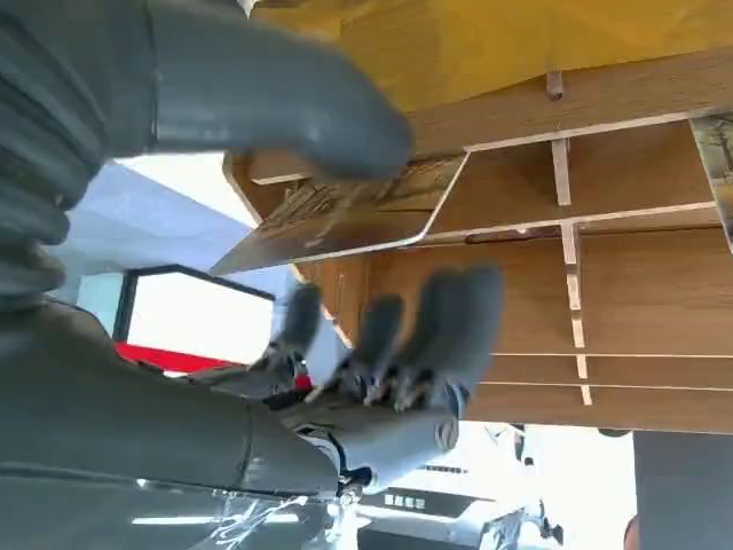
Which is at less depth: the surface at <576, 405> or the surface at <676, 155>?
The surface at <676, 155>.
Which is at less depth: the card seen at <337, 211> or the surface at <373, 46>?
The card seen at <337, 211>.
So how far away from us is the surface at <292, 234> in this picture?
Approximately 12.4 centimetres.
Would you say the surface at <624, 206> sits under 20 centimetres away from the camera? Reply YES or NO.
YES.
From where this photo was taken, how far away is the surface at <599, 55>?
Approximately 12.1 centimetres.
